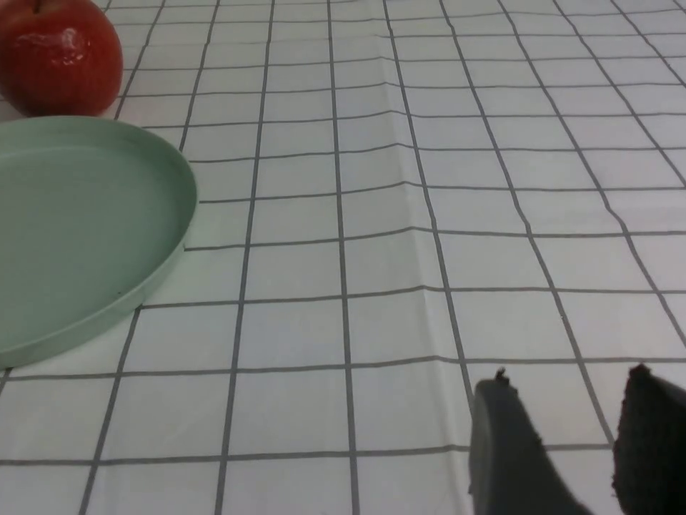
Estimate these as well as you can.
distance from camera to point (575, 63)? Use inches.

Looks like 17.8in.

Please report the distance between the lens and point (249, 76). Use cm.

I'd say 45.9cm.

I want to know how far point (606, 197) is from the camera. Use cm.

34.0cm or so.

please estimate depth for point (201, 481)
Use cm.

It's about 22.8cm away.

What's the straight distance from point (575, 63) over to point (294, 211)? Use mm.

Somewhere around 239mm.

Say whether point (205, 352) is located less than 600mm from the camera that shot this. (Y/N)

Y

